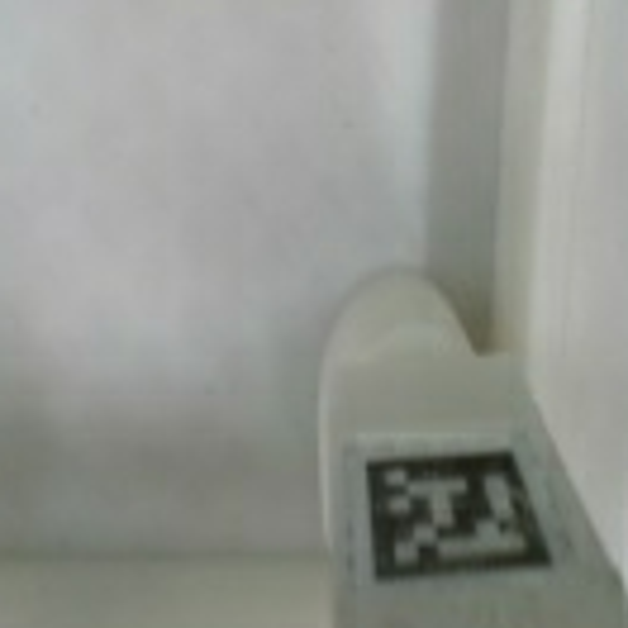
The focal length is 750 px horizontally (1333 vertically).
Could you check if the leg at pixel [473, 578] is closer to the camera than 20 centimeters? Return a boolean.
True
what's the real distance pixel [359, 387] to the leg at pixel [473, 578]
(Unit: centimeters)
3.9
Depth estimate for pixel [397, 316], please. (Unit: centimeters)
14.0
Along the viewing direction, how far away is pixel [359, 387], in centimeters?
11.4
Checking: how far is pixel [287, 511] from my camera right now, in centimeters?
15.6
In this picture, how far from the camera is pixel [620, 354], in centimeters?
12.8
